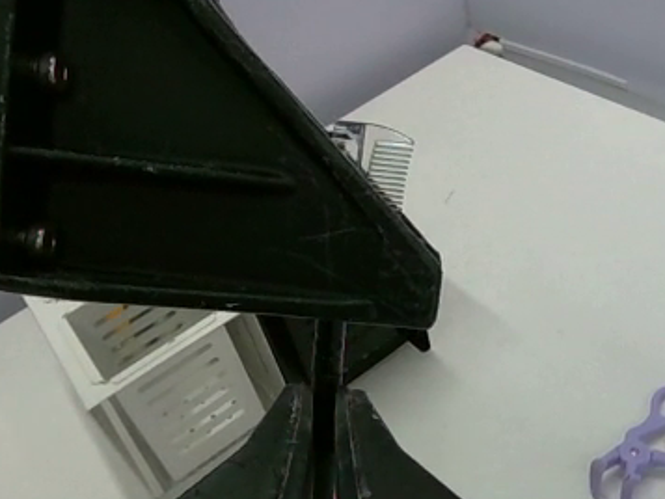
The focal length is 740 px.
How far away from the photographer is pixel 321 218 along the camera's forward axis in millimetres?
131

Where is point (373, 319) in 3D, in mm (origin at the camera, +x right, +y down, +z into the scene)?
(7, 13, 133)

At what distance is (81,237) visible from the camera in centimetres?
13.0

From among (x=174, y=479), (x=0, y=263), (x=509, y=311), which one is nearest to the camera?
(x=0, y=263)

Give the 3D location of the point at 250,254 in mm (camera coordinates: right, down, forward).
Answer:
(-15, 1, 131)

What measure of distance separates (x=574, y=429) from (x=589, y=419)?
0.011 meters

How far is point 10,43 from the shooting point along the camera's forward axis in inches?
4.62

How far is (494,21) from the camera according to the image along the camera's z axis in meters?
0.850

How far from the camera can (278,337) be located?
450 mm

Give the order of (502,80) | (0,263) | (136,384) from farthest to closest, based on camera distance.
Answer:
(502,80)
(136,384)
(0,263)

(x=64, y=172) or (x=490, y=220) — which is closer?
(x=64, y=172)

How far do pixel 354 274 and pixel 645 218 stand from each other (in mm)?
502

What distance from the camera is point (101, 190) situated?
12.9cm

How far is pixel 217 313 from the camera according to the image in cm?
41.8

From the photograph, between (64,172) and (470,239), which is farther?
(470,239)

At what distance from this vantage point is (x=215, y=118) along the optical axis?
129mm

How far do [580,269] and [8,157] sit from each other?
493mm

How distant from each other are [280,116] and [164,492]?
15.60 inches

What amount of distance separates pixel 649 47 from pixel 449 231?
0.878ft

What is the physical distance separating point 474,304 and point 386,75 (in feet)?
1.271

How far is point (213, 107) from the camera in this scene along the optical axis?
0.423 ft

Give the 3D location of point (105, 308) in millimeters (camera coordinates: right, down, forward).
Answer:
(-144, 37, 463)

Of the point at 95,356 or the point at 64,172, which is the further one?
the point at 95,356
